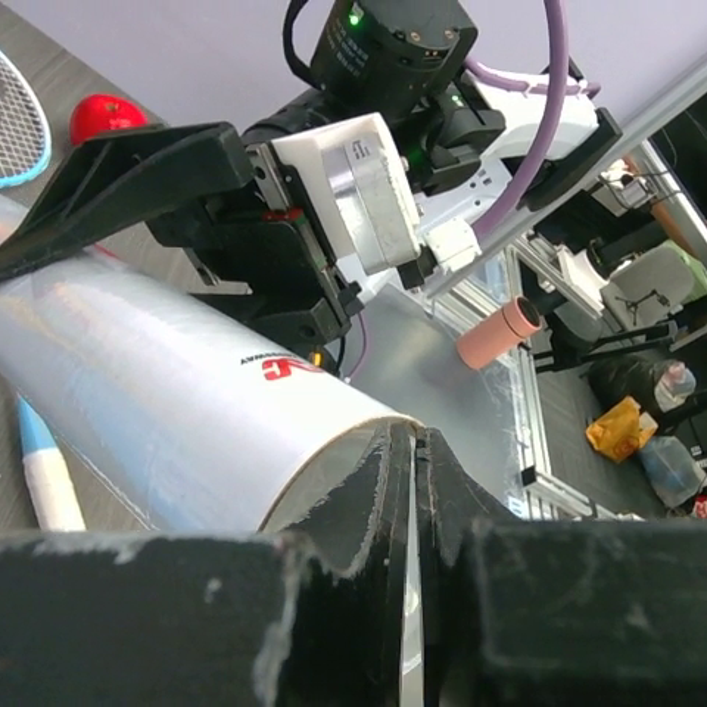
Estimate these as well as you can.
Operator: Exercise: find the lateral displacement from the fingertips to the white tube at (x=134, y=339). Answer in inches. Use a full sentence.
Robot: Laterally, the white tube at (x=134, y=339) lies away from the gripper tips by 3.3 in left.
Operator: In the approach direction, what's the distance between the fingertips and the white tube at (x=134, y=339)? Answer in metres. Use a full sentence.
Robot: Moving straight along its axis, the tool tip reaches the level of the white tube at (x=134, y=339) after 0.035 m.
